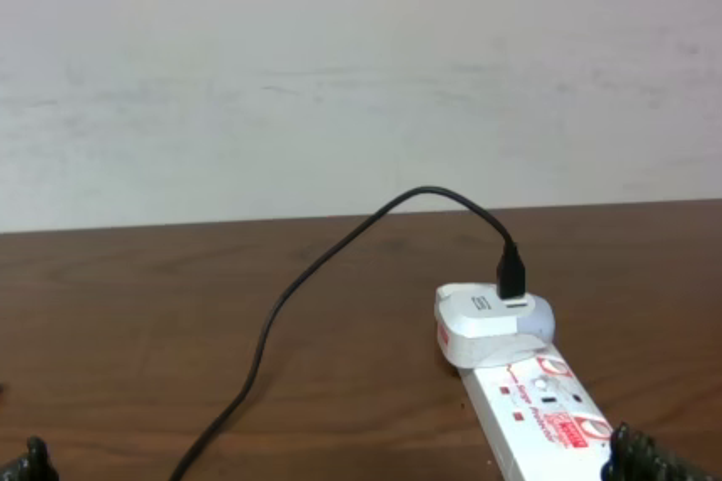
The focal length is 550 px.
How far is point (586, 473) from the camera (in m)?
0.267
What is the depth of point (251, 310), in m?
0.456
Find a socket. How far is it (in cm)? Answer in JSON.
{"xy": [539, 421], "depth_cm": 29.9}
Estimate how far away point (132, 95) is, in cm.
54.5
